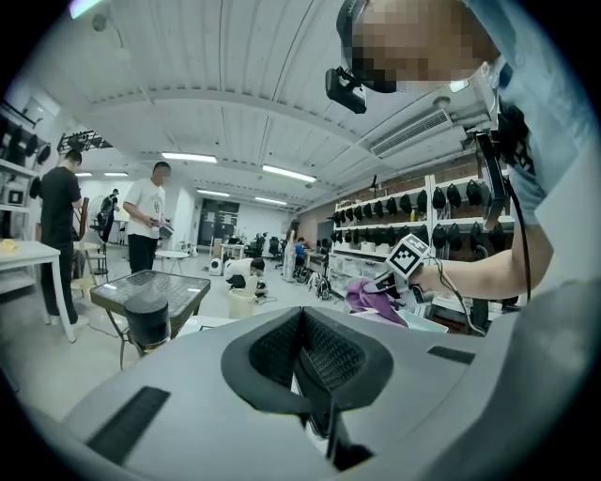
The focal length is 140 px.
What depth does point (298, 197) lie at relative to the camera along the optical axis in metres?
5.077

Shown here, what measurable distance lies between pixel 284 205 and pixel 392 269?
17.042ft

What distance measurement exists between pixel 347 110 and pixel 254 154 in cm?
225.1

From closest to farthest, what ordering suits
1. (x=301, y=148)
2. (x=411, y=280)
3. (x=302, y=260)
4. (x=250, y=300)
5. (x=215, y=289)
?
(x=411, y=280)
(x=250, y=300)
(x=215, y=289)
(x=301, y=148)
(x=302, y=260)

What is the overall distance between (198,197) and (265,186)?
2.580m

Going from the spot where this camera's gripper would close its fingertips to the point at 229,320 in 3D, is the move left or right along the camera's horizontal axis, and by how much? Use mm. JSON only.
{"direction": "left", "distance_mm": 220}

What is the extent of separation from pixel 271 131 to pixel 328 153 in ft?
4.069

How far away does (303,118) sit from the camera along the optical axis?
1.661m

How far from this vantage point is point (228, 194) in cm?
461.1

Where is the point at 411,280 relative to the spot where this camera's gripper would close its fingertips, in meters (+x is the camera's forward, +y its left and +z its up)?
(0.151, -0.241, -0.038)

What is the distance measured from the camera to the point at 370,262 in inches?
82.26

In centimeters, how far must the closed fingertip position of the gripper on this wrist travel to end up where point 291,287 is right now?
327.6

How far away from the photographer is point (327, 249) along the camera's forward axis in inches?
156.22

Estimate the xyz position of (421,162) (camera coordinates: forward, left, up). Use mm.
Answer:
(1853, -2125, 1340)

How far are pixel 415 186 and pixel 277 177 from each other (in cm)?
336.4

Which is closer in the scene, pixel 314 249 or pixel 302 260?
pixel 302 260

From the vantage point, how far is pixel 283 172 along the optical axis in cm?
297.7

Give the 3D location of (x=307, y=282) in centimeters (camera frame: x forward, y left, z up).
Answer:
(360.0, -20.5, -111.8)

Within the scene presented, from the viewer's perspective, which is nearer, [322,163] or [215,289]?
[215,289]

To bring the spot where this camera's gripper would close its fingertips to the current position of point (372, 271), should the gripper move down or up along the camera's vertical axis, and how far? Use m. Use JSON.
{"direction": "down", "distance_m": 0.456}

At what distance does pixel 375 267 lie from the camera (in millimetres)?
2006

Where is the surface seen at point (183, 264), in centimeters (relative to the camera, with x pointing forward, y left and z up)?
(346.8, 341.2, -73.8)

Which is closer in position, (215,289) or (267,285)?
(215,289)

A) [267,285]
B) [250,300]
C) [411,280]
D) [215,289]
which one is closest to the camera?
[411,280]

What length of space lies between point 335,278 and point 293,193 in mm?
3309

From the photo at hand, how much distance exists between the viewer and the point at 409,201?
5.147 ft

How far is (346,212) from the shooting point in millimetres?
2733
